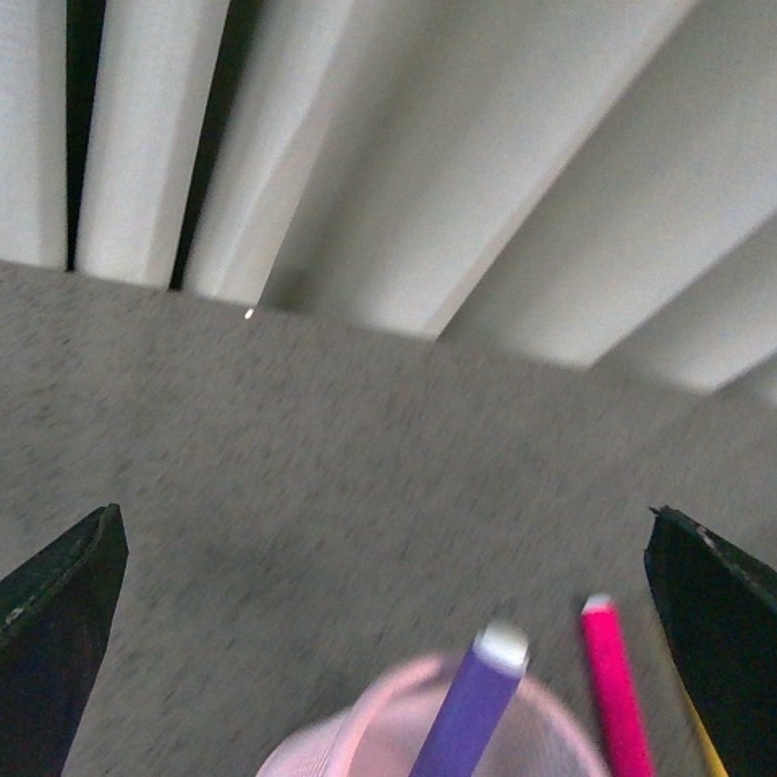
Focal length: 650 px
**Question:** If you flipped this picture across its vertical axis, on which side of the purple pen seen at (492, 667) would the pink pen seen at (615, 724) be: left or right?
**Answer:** Left.

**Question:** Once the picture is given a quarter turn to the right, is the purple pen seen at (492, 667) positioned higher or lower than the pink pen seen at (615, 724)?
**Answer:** Higher.

